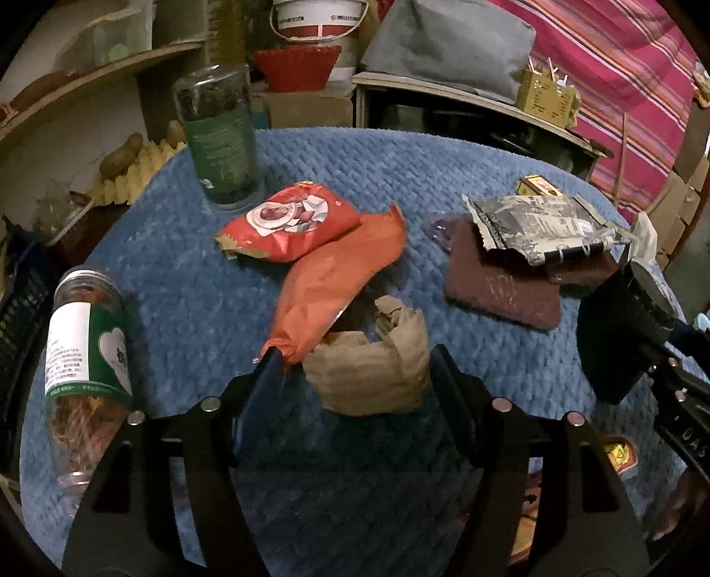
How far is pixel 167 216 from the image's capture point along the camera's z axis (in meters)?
0.216

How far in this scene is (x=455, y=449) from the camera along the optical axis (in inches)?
4.30

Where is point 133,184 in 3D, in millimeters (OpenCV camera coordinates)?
(-460, -205, 405)

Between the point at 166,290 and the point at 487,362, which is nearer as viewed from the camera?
the point at 487,362

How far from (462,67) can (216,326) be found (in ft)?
2.707

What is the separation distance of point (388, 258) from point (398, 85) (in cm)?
61.4

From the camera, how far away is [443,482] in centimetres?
9.8

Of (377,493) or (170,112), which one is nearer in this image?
(377,493)

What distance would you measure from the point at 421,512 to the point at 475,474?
1.26 inches

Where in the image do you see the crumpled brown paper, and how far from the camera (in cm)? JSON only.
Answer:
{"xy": [373, 368], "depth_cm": 10.4}

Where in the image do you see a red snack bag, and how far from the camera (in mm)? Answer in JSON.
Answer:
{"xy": [289, 222], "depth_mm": 182}

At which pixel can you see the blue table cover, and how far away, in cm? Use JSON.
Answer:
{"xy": [191, 289], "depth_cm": 16.4}

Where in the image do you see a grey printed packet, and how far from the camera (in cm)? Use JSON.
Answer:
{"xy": [533, 226], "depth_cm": 14.3}

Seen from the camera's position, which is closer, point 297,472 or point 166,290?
point 297,472

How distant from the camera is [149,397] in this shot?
0.369 feet

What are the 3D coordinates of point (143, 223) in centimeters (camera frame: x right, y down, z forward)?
(-21.2, -6.0, 21.0)

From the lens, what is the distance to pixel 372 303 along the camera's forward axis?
6.51 inches

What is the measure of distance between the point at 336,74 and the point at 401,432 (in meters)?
0.895

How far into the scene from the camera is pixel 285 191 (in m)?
0.207

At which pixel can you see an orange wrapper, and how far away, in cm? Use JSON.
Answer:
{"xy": [332, 289], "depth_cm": 13.7}

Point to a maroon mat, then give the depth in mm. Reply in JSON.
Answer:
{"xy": [497, 289], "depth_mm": 150}

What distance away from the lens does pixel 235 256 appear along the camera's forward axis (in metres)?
0.182

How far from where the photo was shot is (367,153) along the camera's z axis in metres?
0.288
